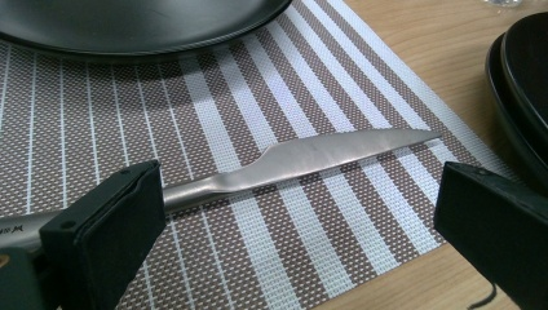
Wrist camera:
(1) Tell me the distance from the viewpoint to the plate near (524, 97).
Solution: Relative to the camera, the plate near (524, 97) sits at a depth of 13.3 centimetres.
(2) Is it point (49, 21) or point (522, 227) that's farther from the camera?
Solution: Of point (49, 21) and point (522, 227), the more distant from the viewpoint is point (49, 21).
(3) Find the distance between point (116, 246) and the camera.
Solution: From the viewpoint of this photo, point (116, 246) is 6.4 centimetres away.
